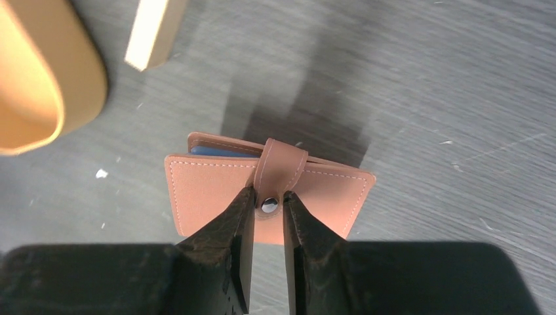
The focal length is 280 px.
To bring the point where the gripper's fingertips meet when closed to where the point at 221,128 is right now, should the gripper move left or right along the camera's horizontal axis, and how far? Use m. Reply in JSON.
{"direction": "left", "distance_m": 0.033}

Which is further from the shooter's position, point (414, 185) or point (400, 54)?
point (414, 185)

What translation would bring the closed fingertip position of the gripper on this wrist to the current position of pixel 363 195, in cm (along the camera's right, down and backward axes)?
(5.3, 0.1, -1.0)

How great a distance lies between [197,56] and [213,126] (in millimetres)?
45

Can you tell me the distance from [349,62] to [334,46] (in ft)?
0.038

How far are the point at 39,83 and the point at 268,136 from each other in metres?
0.172

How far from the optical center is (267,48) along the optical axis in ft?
0.522

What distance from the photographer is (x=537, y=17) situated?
0.127 metres

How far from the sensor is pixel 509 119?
0.149 m

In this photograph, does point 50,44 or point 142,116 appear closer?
point 50,44

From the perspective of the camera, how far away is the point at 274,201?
14.3cm

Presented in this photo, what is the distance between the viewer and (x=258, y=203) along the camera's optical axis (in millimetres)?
142

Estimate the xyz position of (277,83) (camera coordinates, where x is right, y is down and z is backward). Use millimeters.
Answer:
(1, -46, -167)

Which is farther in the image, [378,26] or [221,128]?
[221,128]

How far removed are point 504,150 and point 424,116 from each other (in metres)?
0.049

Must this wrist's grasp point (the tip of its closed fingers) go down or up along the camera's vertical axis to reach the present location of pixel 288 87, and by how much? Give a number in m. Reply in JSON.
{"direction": "up", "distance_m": 0.061}

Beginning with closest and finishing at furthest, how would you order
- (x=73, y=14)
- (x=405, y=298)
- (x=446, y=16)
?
(x=405, y=298) < (x=446, y=16) < (x=73, y=14)

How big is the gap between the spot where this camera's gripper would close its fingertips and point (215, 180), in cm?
2.9

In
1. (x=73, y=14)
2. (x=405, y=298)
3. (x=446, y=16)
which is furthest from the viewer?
(x=73, y=14)

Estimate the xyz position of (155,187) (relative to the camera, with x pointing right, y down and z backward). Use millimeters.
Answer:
(-97, 21, -229)

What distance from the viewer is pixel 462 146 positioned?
0.161m

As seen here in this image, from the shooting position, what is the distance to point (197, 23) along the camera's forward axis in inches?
6.33

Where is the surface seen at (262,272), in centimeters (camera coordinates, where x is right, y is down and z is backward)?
(-1.1, 9.8, -25.0)

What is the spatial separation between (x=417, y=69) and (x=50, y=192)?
0.316 meters

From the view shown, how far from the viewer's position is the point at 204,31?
0.532ft

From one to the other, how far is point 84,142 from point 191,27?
0.443 ft

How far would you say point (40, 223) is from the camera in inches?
11.43
